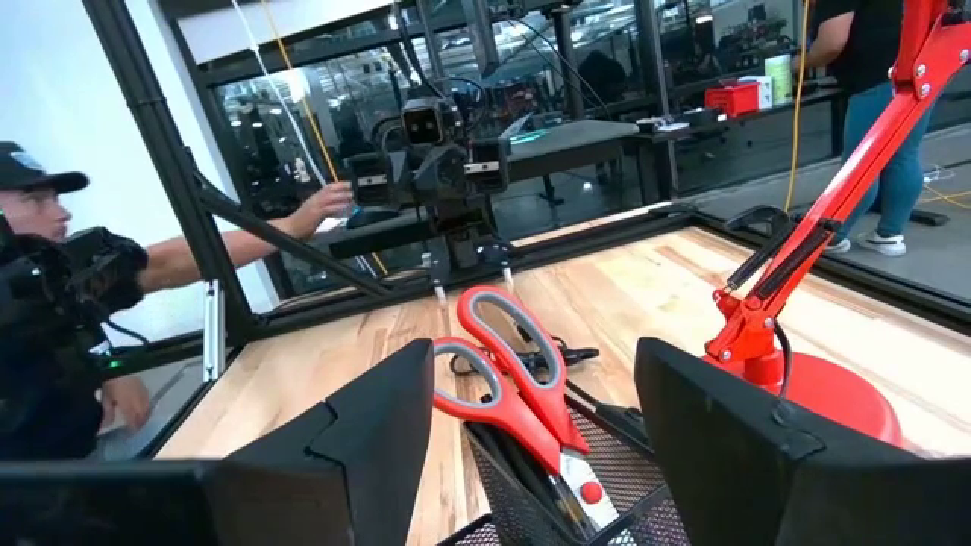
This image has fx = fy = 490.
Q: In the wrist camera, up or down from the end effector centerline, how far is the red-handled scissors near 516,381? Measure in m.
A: 0.085 metres down
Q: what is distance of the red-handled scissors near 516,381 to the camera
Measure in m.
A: around 0.253 metres
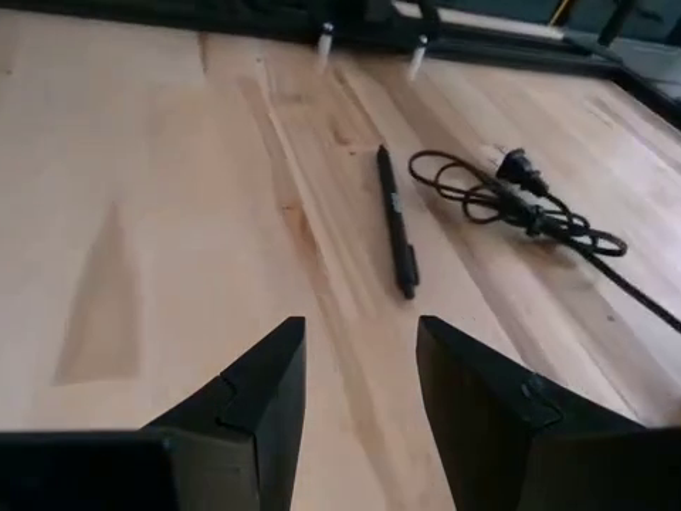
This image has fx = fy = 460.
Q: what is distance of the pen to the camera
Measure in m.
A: around 0.281 metres
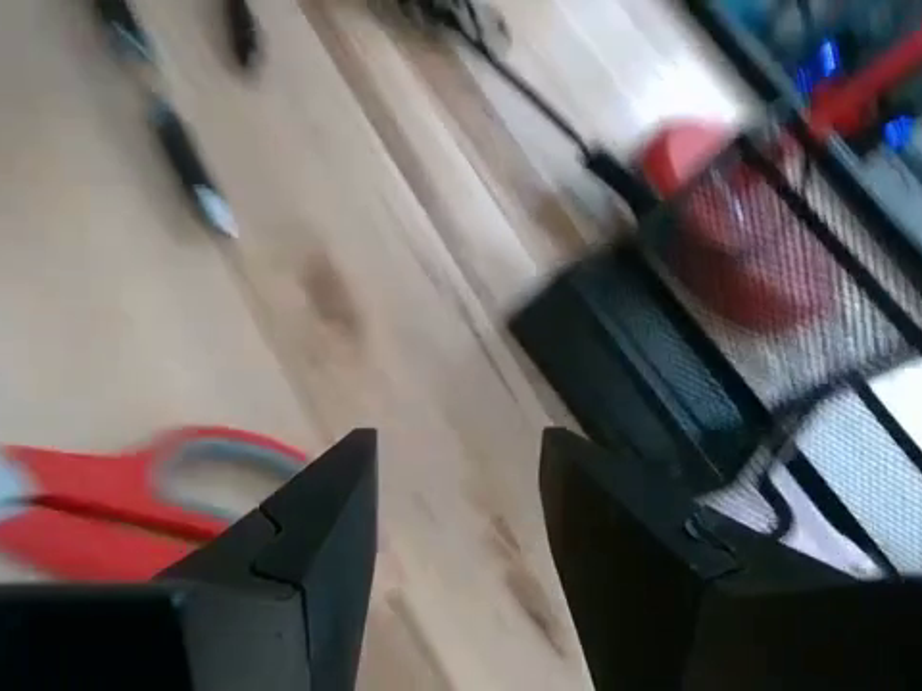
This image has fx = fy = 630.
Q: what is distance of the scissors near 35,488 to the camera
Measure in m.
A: around 0.157 metres
